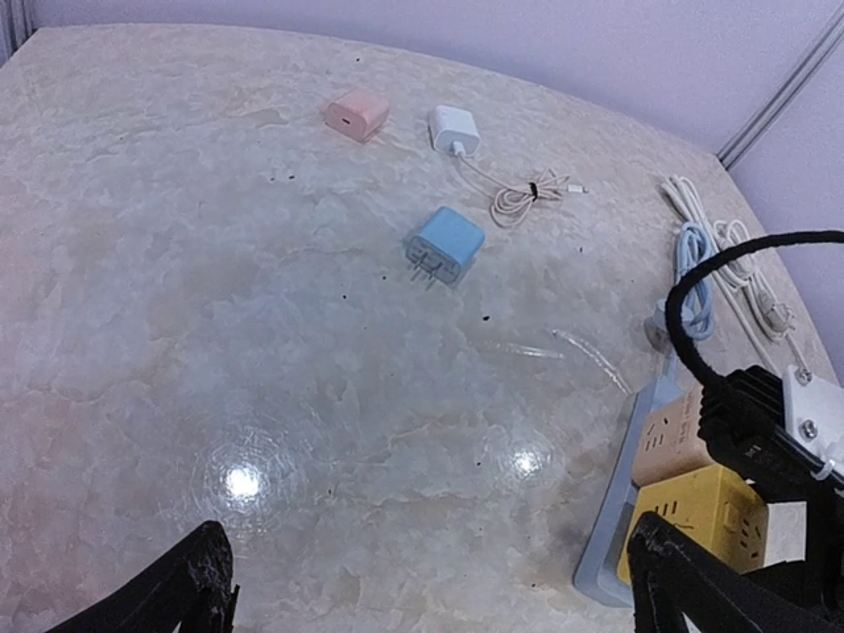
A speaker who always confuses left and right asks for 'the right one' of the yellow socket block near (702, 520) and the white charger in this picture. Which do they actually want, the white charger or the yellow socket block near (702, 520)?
The white charger.
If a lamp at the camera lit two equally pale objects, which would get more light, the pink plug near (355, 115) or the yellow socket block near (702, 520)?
The yellow socket block.
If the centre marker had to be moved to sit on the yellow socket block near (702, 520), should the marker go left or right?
Right.
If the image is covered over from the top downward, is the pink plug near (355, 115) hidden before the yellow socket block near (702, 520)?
Yes.
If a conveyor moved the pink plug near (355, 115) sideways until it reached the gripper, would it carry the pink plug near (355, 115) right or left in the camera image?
Right.
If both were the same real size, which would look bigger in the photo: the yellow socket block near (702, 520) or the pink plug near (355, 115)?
The yellow socket block.
